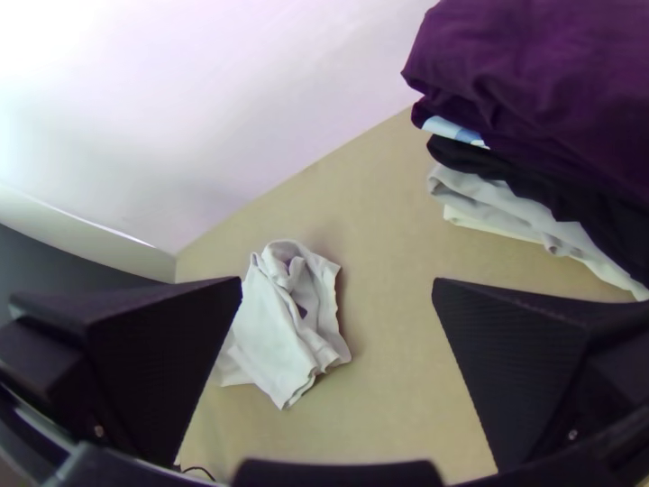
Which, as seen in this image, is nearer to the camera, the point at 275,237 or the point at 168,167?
the point at 275,237

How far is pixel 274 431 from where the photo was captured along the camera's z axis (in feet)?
1.53

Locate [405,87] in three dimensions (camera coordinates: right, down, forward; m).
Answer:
(0.160, -0.308, 0.547)

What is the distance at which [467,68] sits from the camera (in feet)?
0.58

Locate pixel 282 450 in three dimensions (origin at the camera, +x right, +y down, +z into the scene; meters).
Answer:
(-0.075, 0.360, 0.444)

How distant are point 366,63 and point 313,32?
118 millimetres

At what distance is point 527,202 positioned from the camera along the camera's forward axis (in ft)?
0.80

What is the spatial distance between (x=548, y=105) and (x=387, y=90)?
0.47 meters

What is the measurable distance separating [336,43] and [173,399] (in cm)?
54.8

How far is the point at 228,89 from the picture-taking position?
53.1cm

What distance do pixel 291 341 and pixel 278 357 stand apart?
4.5 cm

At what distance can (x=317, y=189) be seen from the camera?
0.55m

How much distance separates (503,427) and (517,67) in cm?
21.0

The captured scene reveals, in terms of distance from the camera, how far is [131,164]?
70.5 centimetres

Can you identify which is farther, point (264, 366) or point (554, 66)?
point (264, 366)

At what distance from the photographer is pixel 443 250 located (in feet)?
1.18

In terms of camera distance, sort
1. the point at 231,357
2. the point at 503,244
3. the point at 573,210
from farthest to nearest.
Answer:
1. the point at 231,357
2. the point at 503,244
3. the point at 573,210

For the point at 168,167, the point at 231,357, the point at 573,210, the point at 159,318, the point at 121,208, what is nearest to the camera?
the point at 159,318

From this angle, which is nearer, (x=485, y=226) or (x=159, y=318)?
(x=159, y=318)

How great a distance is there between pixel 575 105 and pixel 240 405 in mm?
662

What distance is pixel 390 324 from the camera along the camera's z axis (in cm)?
38.5

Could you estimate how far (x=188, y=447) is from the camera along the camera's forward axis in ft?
2.11

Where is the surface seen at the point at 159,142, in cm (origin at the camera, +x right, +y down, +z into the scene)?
(-40.5, -23.1, 64.5)
